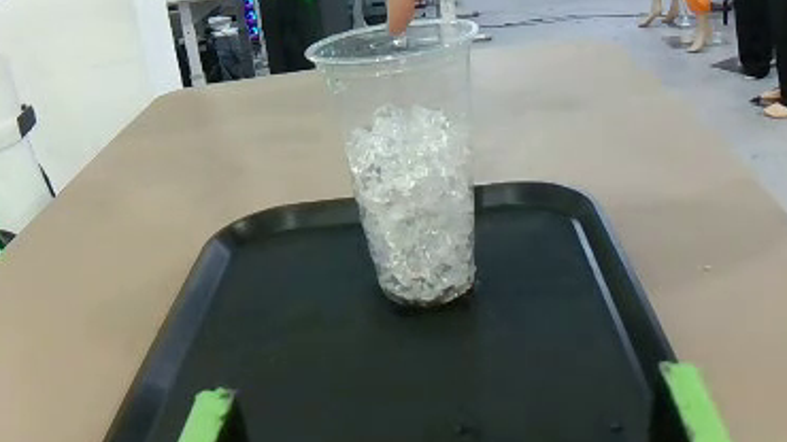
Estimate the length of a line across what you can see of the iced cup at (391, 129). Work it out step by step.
Physical span ≈ 14.0 cm
Opposite edges: (391, 35), (391, 298)
Span in pixels = 298 − 35 = 263 px
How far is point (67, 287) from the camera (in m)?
0.49
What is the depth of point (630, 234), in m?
0.44
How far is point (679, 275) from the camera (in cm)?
39.0
